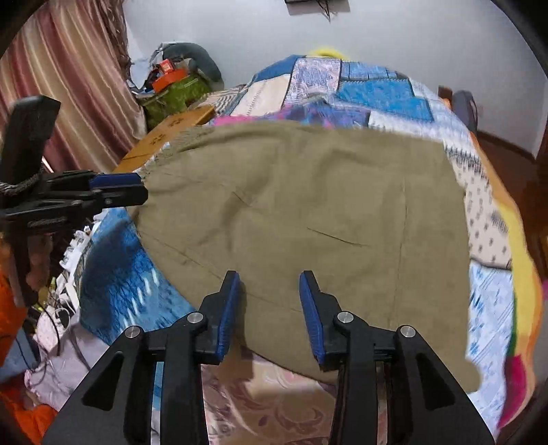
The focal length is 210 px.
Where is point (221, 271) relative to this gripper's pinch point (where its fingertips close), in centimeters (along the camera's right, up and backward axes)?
(-3.1, 0.8, -0.2)

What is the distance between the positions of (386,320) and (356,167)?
143mm

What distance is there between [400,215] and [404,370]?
135 millimetres

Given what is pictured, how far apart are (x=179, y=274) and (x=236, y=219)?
0.058 metres

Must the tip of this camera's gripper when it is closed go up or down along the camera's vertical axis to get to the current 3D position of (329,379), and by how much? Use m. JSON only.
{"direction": "down", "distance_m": 0.042}

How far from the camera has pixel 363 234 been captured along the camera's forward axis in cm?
14.0

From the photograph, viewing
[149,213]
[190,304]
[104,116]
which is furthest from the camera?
[104,116]

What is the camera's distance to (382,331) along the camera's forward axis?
2.72 inches

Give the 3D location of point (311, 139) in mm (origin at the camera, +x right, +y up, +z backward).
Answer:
(47, 95, -210)

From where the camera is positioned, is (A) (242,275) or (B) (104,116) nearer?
(A) (242,275)

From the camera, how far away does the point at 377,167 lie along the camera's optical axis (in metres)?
0.197

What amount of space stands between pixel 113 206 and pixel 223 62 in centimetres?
178.3

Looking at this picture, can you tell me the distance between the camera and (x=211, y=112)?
787 mm

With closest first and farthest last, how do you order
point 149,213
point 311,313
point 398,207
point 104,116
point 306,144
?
point 311,313, point 398,207, point 149,213, point 306,144, point 104,116

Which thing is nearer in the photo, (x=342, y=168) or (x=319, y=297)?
(x=319, y=297)

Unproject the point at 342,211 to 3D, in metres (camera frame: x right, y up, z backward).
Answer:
(0.057, 0.012, -0.154)

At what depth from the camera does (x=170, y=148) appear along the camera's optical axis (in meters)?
0.249

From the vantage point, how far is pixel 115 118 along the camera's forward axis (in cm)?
120.7

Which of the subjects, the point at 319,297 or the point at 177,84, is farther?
the point at 177,84

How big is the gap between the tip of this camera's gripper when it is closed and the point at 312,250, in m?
0.036

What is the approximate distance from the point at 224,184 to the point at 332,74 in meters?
0.641

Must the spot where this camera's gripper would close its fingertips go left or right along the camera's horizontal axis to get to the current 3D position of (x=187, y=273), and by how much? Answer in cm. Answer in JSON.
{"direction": "left", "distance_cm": 5.5}

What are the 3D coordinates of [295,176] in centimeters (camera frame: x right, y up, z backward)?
(2.4, 4.4, -17.8)

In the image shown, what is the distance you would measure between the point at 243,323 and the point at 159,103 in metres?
1.767

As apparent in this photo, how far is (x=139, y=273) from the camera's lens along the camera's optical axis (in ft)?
0.469

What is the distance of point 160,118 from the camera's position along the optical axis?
55.43 inches

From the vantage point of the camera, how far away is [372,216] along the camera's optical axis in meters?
0.150
